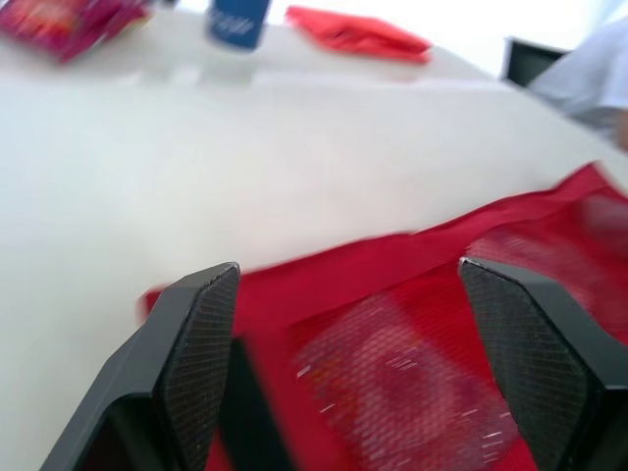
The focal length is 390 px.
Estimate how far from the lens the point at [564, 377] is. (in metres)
0.063 m.
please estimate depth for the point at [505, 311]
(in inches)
3.2 in.
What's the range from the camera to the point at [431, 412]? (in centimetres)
17.7 cm.
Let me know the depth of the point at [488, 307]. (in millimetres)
90 mm.
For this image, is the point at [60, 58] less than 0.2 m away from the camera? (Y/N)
N.
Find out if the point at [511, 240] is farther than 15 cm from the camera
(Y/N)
Y.
